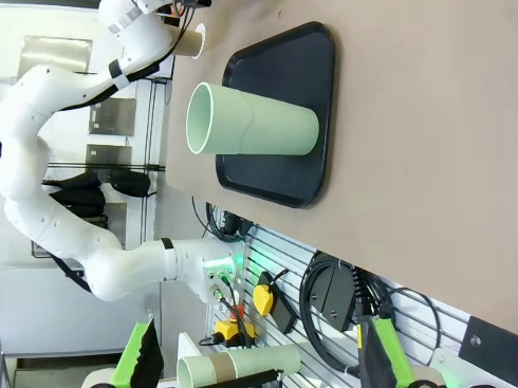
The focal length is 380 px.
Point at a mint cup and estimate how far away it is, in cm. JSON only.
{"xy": [228, 121], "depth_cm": 42.0}
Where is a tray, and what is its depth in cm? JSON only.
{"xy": [290, 68], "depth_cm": 54.9}
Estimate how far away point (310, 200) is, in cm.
49.5
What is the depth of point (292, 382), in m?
0.801
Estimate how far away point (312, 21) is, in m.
0.477
